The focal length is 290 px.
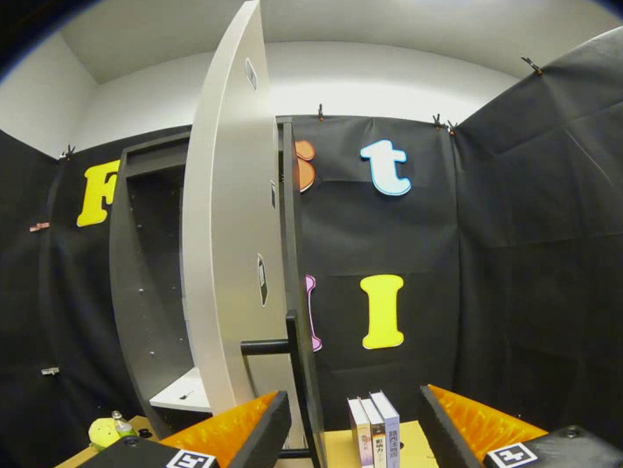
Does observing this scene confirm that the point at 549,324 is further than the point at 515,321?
No

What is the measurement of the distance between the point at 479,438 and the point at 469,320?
3.374ft

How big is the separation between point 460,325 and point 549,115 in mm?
918

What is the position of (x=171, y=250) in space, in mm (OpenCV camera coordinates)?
(-371, 38, 694)

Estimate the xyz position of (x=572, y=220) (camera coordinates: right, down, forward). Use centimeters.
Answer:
(62.9, -7.1, 48.6)

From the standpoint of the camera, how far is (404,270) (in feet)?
3.192

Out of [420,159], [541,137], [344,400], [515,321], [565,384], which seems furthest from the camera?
[420,159]

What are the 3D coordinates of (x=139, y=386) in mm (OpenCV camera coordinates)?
(-358, 318, 412)

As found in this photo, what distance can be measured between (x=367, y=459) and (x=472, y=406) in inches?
23.76

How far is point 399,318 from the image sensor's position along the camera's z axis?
3.099 feet

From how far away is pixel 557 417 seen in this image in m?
0.389

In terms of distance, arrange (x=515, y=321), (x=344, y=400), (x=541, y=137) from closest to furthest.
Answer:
1. (x=541, y=137)
2. (x=515, y=321)
3. (x=344, y=400)

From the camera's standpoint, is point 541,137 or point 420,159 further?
point 420,159

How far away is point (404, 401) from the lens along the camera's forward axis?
0.892 metres

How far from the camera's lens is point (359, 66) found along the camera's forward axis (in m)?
1.124

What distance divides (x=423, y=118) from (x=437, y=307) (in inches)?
36.08

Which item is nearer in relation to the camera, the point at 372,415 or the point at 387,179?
the point at 372,415

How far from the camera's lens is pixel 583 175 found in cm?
43.7

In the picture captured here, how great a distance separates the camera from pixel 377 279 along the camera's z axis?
0.963 metres

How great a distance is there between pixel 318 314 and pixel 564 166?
0.919 metres

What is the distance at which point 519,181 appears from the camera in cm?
68.9

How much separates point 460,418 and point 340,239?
0.897 meters

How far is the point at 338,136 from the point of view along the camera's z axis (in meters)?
1.041
